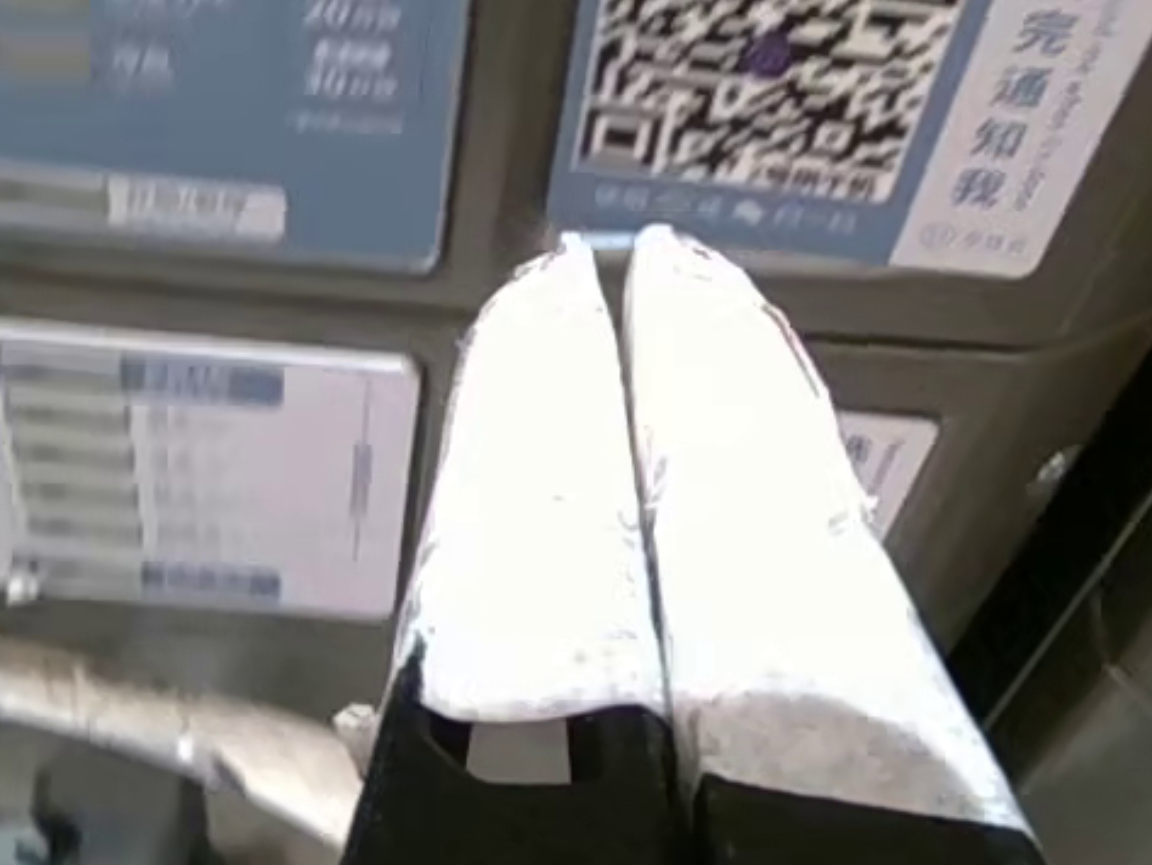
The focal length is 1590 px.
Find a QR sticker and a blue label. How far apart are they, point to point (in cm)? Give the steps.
QR sticker: at (776, 3), depth ≈ 27.5 cm
Blue label: at (74, 10), depth ≈ 27.1 cm
Gap across the image ≈ 12.1 cm
Depth gap = 27.5 - 27.1 = 0.4 cm
Total distance = √(gap across the image² + depth gap²) = √(12.1² + 0.4²) = 12.1 cm
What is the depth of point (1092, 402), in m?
0.376
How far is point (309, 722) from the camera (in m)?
0.482
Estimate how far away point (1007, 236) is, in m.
0.316
